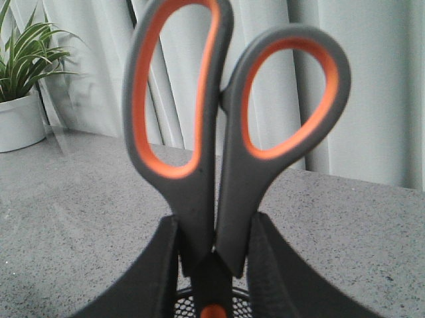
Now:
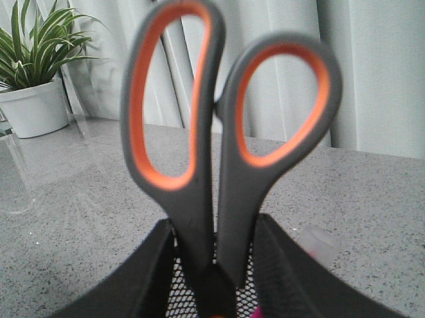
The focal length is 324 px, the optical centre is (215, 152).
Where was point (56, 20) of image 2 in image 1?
[33, 34]
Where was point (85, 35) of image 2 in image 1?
[63, 50]
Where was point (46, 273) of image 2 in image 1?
[23, 308]
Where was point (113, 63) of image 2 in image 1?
[92, 79]
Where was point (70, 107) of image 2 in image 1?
[48, 120]
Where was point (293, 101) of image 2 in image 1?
[269, 125]
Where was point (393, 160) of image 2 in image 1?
[362, 186]
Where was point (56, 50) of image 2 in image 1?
[33, 62]
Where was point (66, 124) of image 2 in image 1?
[43, 138]
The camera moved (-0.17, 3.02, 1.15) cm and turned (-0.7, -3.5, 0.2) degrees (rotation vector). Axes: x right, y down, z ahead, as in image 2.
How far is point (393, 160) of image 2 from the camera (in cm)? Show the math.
Match in image 1: (362, 186)
Lens distortion: small
Without the rotation = (362, 186) rotated by (0.7, 3.5, -0.2) degrees = (386, 182)
Disparity in y = 182 − 160 = 22 px
Pixels from centre = 182 − 152 = 30 px
Depth = (focal length × move down − pixels from centre × move ahead) ÷ disparity = (324 × 3.02 − 30 × 1.15) ÷ 22 = (978.48 − 34.5) ÷ 22 = 943.98 ÷ 22 = 42.9 cm
